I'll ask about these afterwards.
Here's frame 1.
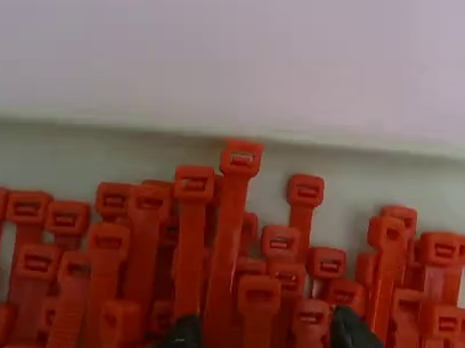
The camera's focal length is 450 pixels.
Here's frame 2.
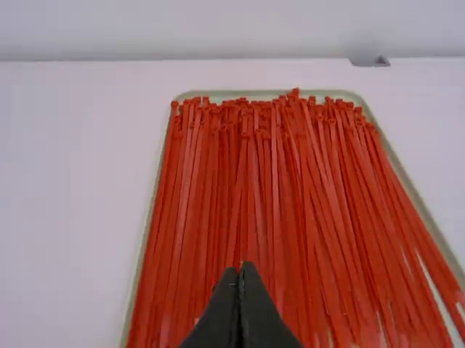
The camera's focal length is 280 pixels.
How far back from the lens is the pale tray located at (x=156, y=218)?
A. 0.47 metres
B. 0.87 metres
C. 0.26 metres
C
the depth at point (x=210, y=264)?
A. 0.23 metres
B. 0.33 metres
A
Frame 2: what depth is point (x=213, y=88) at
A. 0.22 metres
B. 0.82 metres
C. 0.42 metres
C
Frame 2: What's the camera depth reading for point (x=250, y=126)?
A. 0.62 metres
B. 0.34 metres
B
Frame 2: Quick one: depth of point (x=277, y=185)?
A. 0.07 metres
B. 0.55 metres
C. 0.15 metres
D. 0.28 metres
D
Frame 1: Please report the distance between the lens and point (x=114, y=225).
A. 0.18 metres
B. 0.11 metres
B
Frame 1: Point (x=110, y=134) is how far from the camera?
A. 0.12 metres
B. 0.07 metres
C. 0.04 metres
A
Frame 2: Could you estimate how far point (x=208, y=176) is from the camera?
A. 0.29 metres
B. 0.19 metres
A
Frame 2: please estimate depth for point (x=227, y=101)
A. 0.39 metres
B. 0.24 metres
A
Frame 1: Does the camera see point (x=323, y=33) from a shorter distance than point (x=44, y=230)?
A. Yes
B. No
B
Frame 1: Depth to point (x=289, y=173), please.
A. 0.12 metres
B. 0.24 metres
A
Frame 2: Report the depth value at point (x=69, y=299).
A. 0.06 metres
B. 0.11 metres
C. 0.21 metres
C
